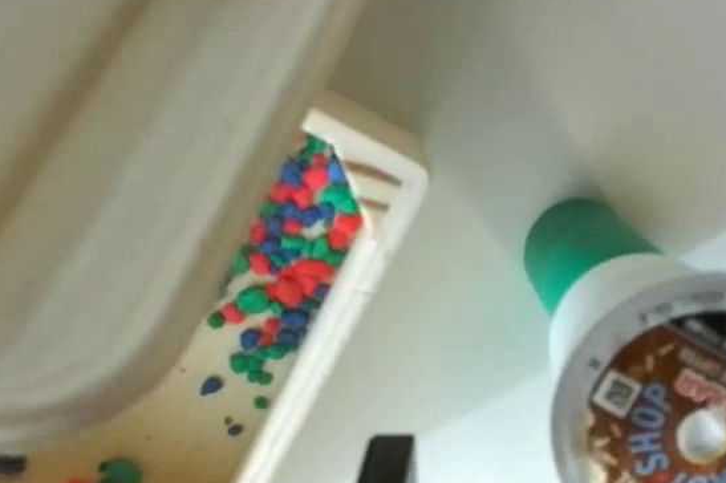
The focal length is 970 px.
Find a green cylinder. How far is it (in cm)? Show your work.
Location: (580, 235)
Opposite edges: (527, 273), (621, 220)
Apparent span = √((621 − 527)² + (273 − 220)²) = 108 px
Real span ≈ 2.6 cm
Distance from the camera = focal length × real span / apparent span = 970 × 2.6 / 108 = 23.4 cm
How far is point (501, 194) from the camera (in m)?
0.247
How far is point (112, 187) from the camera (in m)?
0.147
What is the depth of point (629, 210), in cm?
25.2
